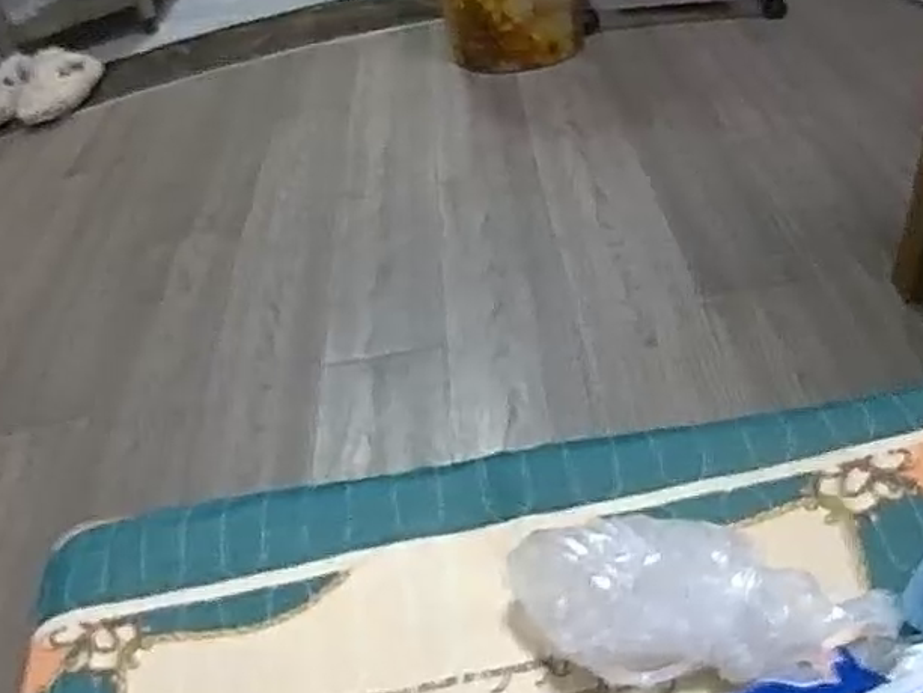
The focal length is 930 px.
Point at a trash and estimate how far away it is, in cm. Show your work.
Pixel: (640, 601)
Edges: (703, 523), (703, 669)
Span in pixels = 669 - 523 = 146 px
Actual span ~ 4.9 cm
Depth = focal length * actual span / span in pixels = 930 * 4.9 / 146 = 31.2 cm
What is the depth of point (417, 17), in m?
1.489
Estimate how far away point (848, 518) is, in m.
0.353
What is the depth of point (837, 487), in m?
0.364
